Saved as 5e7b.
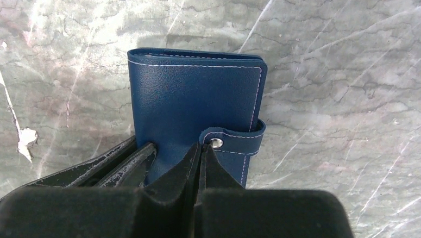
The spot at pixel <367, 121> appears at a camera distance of 17 cm.
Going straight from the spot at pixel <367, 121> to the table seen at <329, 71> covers 5 cm.
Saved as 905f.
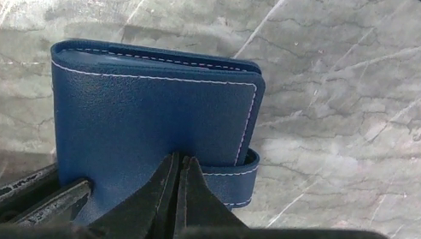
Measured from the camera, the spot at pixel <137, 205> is 9 cm away.
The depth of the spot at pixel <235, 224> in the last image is 8 cm.
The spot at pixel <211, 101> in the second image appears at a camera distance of 14 cm.
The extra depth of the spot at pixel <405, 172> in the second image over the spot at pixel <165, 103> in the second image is 5 cm.
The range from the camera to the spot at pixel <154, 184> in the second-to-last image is 8 cm.
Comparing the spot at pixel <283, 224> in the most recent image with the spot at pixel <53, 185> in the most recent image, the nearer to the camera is the spot at pixel <53, 185> in the most recent image.
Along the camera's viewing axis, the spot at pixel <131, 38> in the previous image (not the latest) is 13 cm out.
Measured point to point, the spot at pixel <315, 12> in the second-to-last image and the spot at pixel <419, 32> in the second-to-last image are 6 cm apart.
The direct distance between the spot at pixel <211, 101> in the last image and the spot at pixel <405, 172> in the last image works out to 11 cm.
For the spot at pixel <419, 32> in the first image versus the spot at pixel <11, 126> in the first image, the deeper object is the spot at pixel <11, 126> in the first image.
